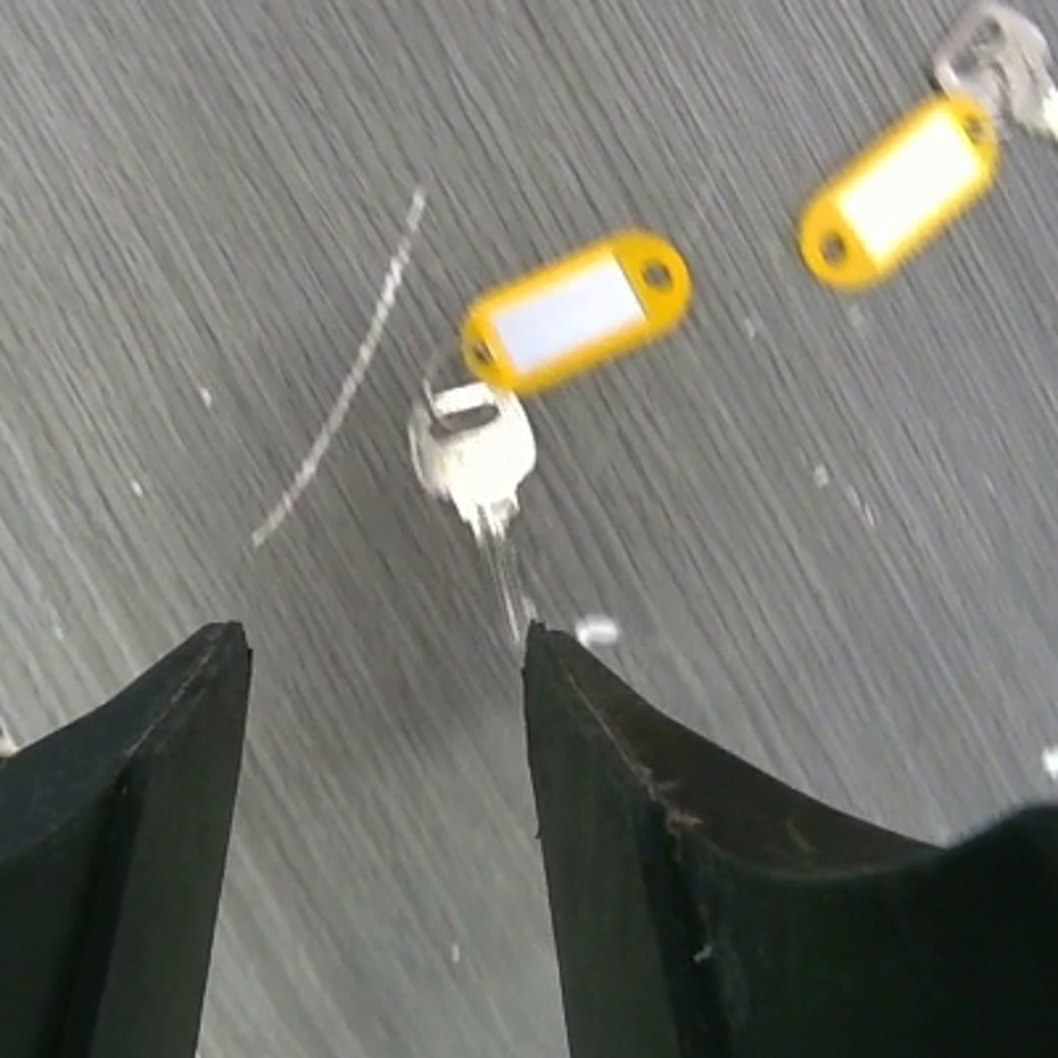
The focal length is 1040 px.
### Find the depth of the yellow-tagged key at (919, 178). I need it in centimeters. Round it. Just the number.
21

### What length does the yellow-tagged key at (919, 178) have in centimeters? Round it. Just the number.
5

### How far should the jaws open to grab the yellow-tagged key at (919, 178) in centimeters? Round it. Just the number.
2

